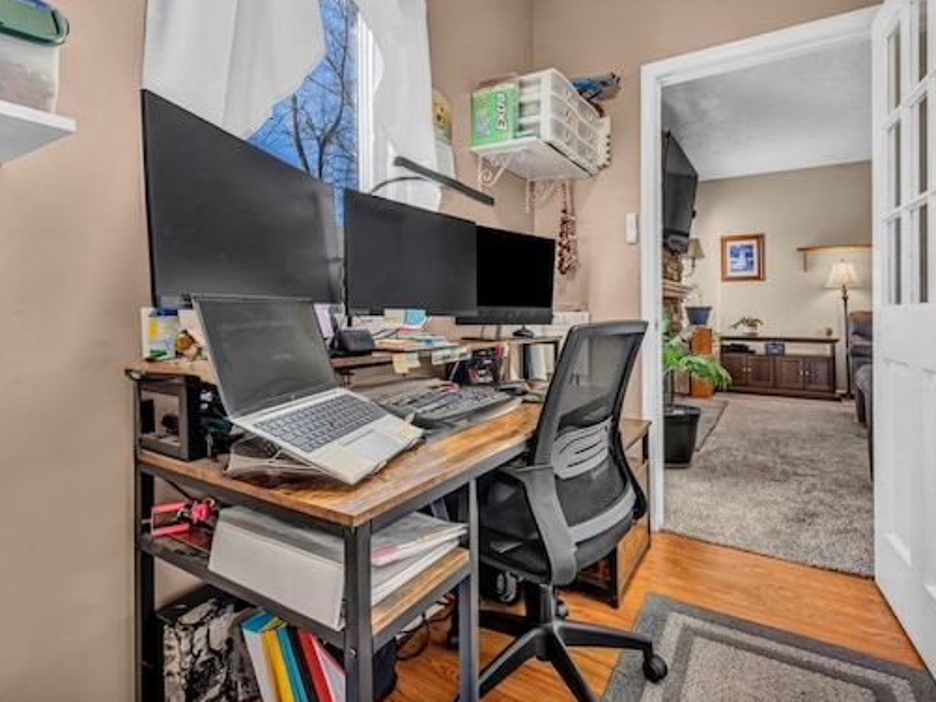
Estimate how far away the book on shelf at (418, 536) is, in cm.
89.9
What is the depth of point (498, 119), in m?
2.049
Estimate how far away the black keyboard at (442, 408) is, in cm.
124.2
